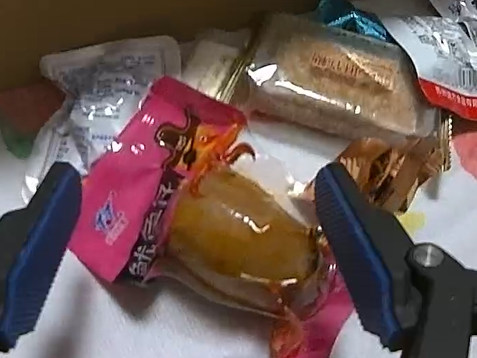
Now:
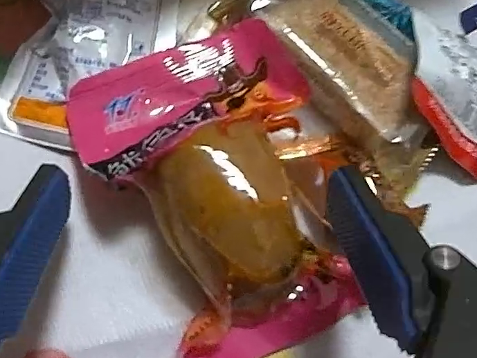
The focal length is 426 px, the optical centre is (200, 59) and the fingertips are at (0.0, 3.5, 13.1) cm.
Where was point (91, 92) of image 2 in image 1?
[109, 159]
